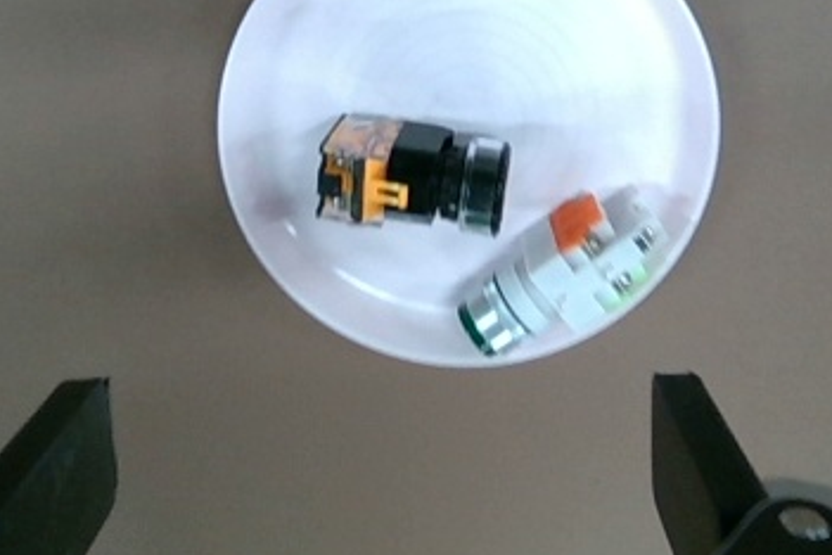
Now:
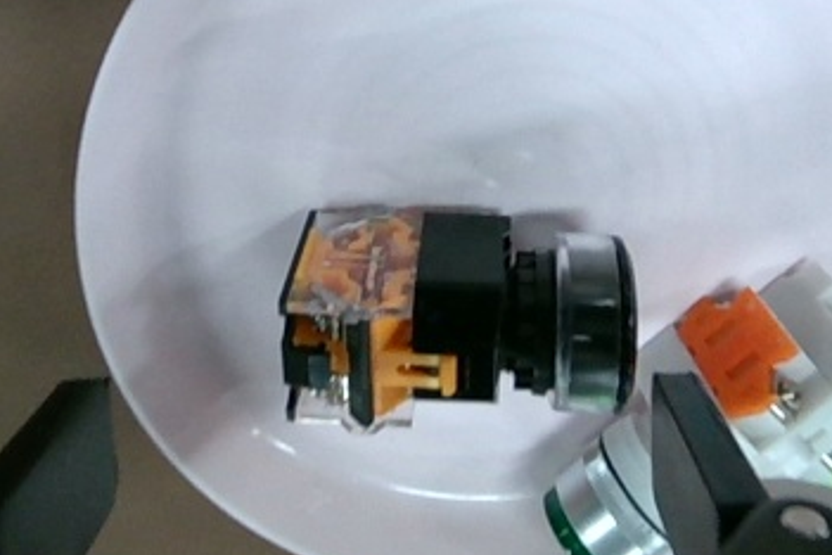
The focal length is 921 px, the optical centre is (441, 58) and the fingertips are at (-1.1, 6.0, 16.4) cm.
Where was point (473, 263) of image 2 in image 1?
[424, 142]
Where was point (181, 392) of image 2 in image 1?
[260, 209]
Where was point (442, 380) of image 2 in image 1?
[399, 199]
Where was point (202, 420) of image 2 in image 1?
[270, 229]
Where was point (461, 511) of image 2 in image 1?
[413, 315]
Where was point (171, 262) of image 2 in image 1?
[263, 135]
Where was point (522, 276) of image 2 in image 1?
[449, 152]
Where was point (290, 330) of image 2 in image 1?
[323, 164]
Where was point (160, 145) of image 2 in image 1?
[266, 68]
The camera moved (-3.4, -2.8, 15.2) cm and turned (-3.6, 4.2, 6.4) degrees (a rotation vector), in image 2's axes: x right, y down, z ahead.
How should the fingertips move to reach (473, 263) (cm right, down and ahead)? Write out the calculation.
In image 1: (424, 142)
Lens distortion: small
With the camera's turn undone = (424, 142) rotated by (3.6, -4.2, -6.4) degrees = (363, 89)
Parallax in y = 89 - 263 = -174 px
Pixels from centre = 89 - 58 = 31 px
Depth = (focal length * move down - pixels from centre * move ahead) / parallax = (921 * (-2.8) - 31 * 15.2) / (-174) = (-2578.8 - 471.2) / (-174) = -3050 / (-174) = 17.5 cm
Right of the camera = (x - centre x) * depth / focal length = (473 - 441) * 17.5 / 921 = 0.6 cm
Down from the camera = (y - centre y) * depth / focal length = (263 - 58) * 17.5 / 921 = 3.9 cm
From the fingertips = (right, down, depth) - fingertips = (0.6, 3.9, 17.5) - (-1.1, 6.0, 16.4) = (1.7, -2.1, 1.1) cm
Between the fingers? no
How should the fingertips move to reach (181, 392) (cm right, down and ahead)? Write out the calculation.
In image 1: (260, 209)
Lens distortion: small
With the camera's turn undone = (260, 209) rotated by (3.6, -4.2, -6.4) degrees = (206, 175)
Parallax in y = 175 - 392 = -217 px
Pixels from centre = 175 - 58 = 117 px
Depth = (focal length * move down - pixels from centre * move ahead) / parallax = (921 * (-2.8) - 117 * 15.2) / (-217) = (-2578.8 - 1778.4) / (-217) = -4357.2 / (-217) = 20.1 cm
Right of the camera = (x - centre x) * depth / focal length = (181 - 441) * 20.1 / 921 = -5.7 cm
Down from the camera = (y - centre y) * depth / focal length = (392 - 58) * 20.1 / 921 = 7.3 cm
From the fingertips = (right, down, depth) - fingertips = (-5.7, 7.3, 20.1) - (-1.1, 6.0, 16.4) = (-4.6, 1.3, 3.7) cm
Between the fingers? no
